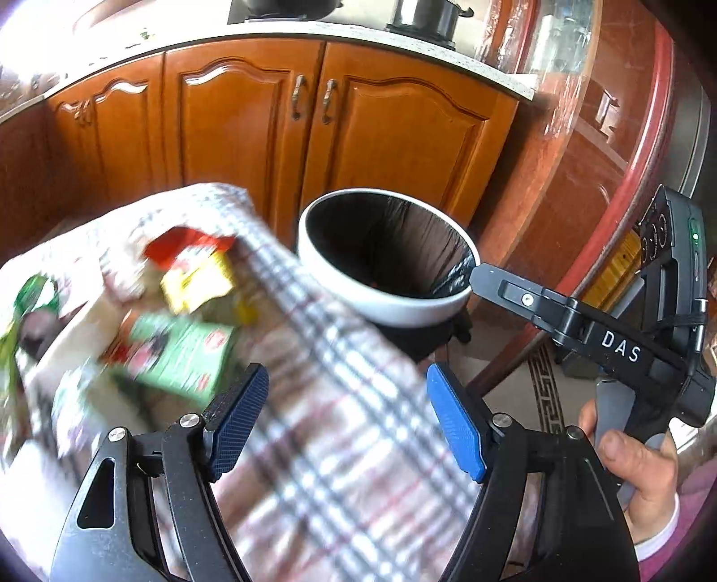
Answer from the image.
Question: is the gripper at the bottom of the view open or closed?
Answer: it's open, with a wide gap between its two fingers.

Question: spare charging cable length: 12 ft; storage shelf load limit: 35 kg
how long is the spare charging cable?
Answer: 12 ft

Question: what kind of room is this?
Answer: a kitchen

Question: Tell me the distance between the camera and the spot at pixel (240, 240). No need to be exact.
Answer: 0.25 m

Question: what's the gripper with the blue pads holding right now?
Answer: it isn't holding anything.

